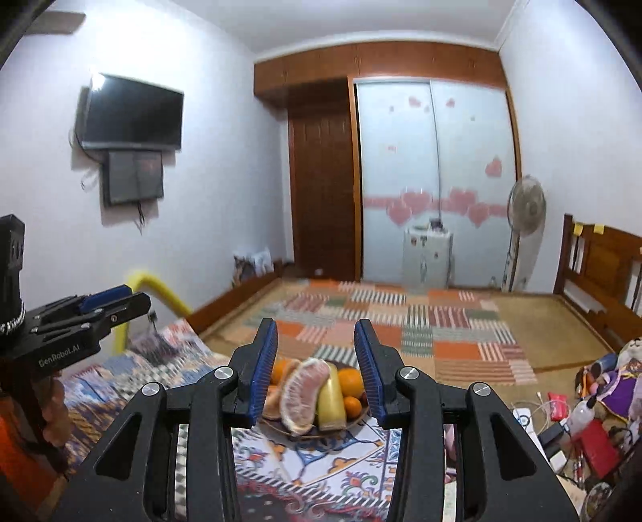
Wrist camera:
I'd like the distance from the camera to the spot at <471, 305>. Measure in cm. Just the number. 105.2
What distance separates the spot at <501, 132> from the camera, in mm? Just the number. 1464
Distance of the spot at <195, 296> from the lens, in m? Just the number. 1.675
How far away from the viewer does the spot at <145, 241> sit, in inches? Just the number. 48.4
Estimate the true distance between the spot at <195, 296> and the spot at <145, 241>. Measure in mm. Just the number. 594
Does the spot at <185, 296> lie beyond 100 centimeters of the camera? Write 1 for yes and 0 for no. 1
